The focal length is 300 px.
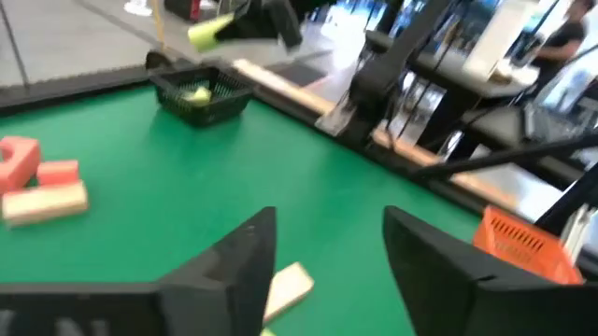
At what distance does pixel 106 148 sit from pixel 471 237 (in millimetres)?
546

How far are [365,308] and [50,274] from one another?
0.292 meters

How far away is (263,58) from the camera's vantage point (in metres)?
3.458

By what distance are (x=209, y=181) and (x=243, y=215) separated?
70 millimetres

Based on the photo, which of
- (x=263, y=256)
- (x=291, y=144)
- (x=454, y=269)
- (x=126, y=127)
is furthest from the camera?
(x=291, y=144)

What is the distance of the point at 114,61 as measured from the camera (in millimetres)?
2386

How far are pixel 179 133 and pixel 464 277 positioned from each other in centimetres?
46.2

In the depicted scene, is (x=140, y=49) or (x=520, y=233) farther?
(x=140, y=49)

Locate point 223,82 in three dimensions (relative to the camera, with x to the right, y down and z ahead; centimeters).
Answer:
(-15.0, -17.2, 58.6)

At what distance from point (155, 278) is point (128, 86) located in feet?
1.234

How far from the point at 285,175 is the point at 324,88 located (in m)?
2.933

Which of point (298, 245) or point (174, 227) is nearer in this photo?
point (174, 227)

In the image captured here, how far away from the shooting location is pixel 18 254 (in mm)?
256

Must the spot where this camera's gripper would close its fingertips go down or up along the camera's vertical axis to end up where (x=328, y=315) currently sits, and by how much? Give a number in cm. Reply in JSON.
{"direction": "down", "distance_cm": 12.4}

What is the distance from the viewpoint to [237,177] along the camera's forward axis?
16.58 inches

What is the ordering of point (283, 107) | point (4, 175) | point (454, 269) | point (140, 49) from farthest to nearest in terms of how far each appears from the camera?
1. point (140, 49)
2. point (283, 107)
3. point (4, 175)
4. point (454, 269)

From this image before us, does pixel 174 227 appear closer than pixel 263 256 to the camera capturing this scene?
No

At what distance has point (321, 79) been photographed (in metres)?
3.421

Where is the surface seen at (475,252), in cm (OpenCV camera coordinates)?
(4.0, 1.9, 7.0)

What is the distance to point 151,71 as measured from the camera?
0.569 m

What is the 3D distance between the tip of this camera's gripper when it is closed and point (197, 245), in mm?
247

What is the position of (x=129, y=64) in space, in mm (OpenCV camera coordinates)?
(-1377, -851, 2404)

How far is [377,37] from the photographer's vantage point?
0.948 metres

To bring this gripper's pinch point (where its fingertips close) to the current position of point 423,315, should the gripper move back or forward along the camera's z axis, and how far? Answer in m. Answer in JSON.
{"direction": "back", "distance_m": 0.032}

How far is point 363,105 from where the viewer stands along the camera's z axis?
1.884 ft

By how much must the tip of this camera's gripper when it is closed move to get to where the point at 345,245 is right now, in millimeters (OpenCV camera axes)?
(45, 74, 272)

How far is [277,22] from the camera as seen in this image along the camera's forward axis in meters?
0.296
